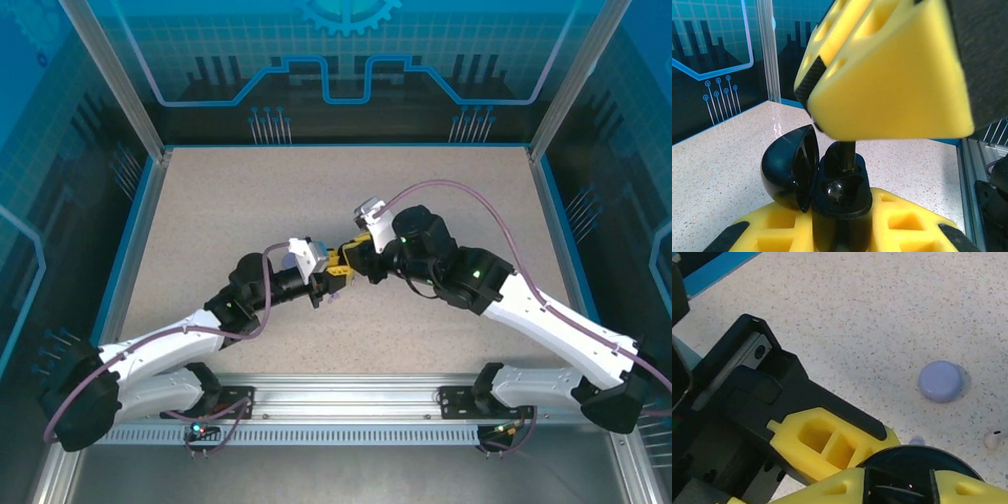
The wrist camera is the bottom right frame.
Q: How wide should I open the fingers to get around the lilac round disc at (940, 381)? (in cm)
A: 4.9 cm
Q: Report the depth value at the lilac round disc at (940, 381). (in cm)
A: 42.6 cm
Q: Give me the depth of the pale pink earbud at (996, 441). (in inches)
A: 15.3 in
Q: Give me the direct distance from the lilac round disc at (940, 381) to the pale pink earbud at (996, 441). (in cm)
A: 8.8 cm
